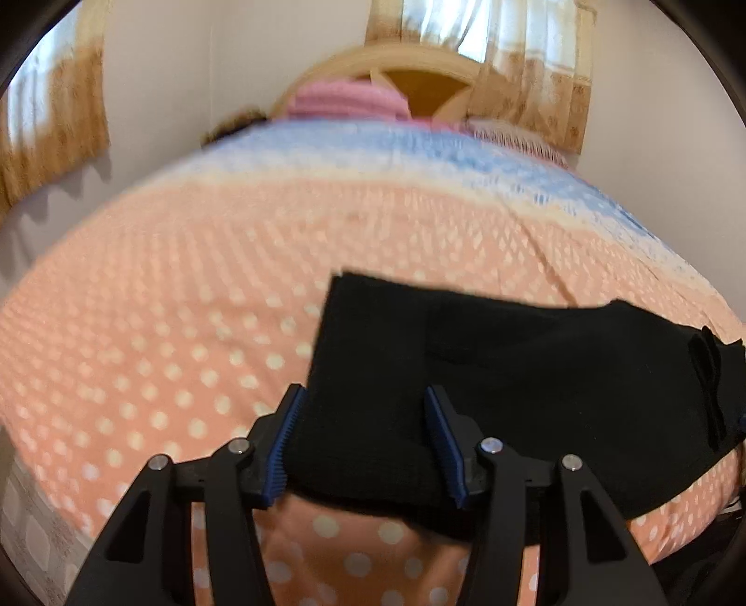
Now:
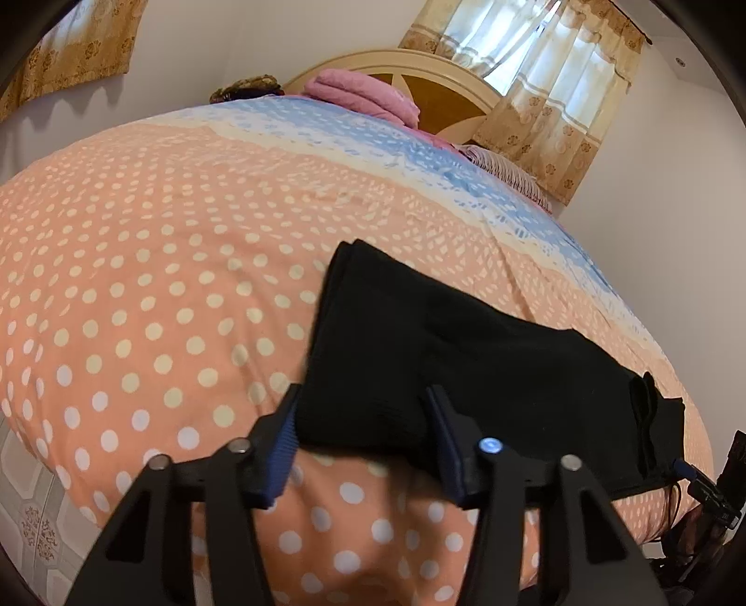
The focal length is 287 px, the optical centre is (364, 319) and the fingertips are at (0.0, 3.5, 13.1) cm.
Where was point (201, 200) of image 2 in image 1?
[188, 267]
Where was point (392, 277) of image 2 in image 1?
[386, 304]
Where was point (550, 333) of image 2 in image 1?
[588, 313]
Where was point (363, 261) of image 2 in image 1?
[350, 295]
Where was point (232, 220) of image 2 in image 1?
[219, 282]
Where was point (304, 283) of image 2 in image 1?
[296, 335]
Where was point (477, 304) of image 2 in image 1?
[495, 306]
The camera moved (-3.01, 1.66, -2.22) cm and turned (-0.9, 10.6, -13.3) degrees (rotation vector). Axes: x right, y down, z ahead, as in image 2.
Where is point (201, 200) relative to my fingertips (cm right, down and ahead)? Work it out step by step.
In image 1: (188, 267)
Lens distortion: large, but it has little effect on this depth
Without the rotation = (188, 267) rotated by (0.9, -10.6, 13.3) degrees = (125, 203)
Disparity in x = 125 - 201 = -76 px
Pixels from centre = 125 - 364 = -239 px
Depth = (focal length · move right - pixels from centre · move ahead) / disparity = (287 · (-3.01) - (-239) · (-2.22)) / (-76) = (-863.87 - 530.58) / (-76) = -1394.45 / (-76) = 18.3 cm
Right of the camera ≈ -12.6 cm
Down from the camera ≈ -9.2 cm
Offset = (right, down, depth) - fingertips = (-12.6, -9.2, 18.3) - (0.0, 3.5, 13.1) = (-12.6, -12.7, 5.2) cm
Between the fingers? no
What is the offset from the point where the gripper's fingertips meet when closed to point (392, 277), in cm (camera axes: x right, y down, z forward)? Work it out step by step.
In image 1: (386, 304)
Lens distortion: small
Without the rotation = (386, 304) rotated by (0.9, -10.6, 13.3) degrees = (337, 299)
Disparity in x = 337 - 392 = -55 px
Pixels from centre = 337 - 364 = -27 px
Depth = (focal length · move right - pixels from centre · move ahead) / disparity = (287 · (-3.01) - (-27) · (-2.22)) / (-55) = (-863.87 - 59.94) / (-55) = -923.81 / (-55) = 16.8 cm
Right of the camera = (x - centre x) · depth / focal length = (392 - 364) · 16.8 / 287 = 1.6 cm
Down from the camera = (y - centre y) · depth / focal length = (277 - 319) · 16.8 / 287 = -2.5 cm
Offset = (right, down, depth) - fingertips = (1.6, -2.5, 16.8) - (0.0, 3.5, 13.1) = (1.6, -6.0, 3.7) cm
Between the fingers? no
